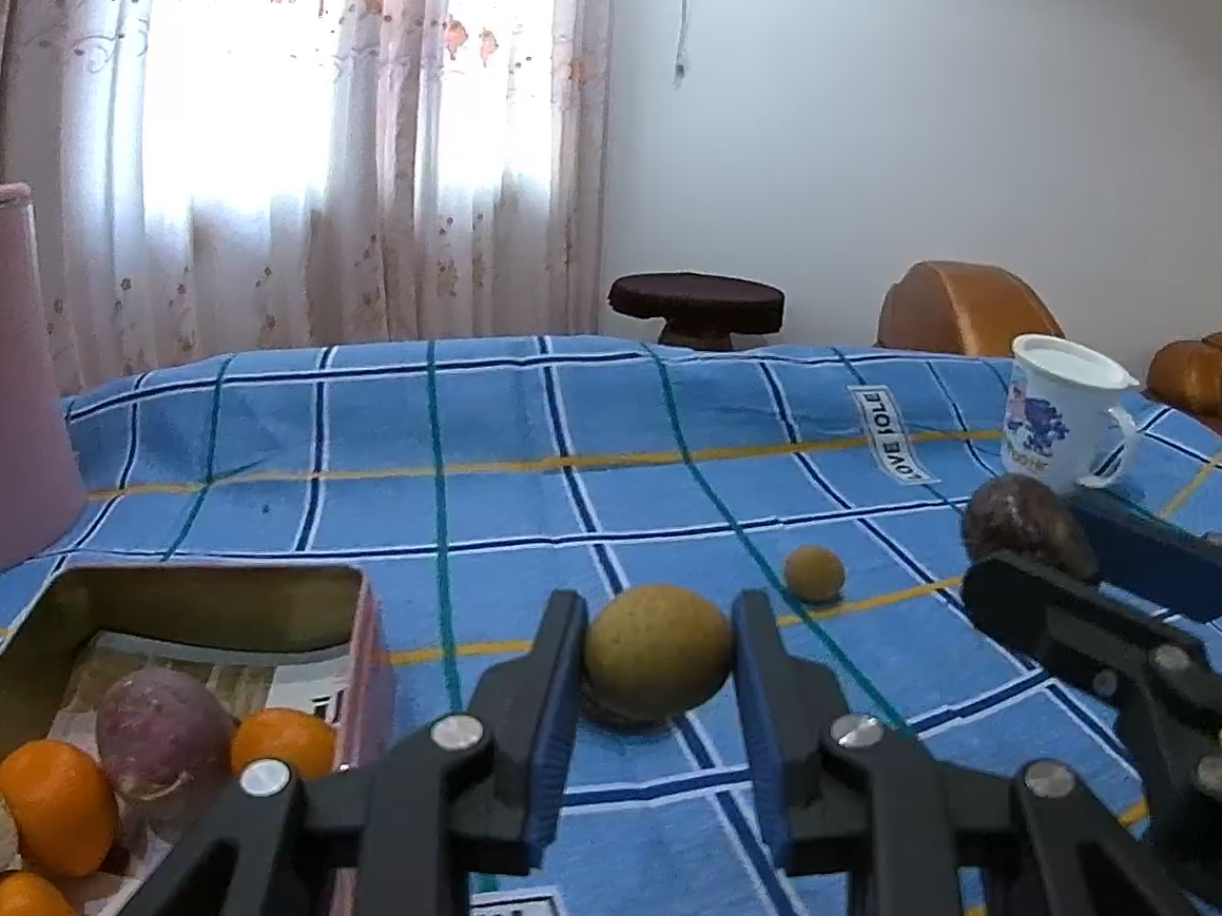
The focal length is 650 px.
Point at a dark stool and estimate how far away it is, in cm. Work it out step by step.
Location: (703, 309)
Edge pixels: (609, 302), (782, 320)
Apparent span = √((782 - 609)² + (320 - 302)²) = 174 px
Physical span ≈ 58.4 cm
Distance = focal length · physical span / apparent span = 650 · 58.4 / 174 = 218.2 cm
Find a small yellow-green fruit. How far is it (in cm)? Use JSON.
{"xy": [814, 571], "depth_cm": 28.7}
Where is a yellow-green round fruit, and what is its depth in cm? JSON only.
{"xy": [656, 651], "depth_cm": 10.4}
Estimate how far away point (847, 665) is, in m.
0.246
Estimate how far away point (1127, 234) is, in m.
2.026
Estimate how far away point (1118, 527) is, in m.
0.125
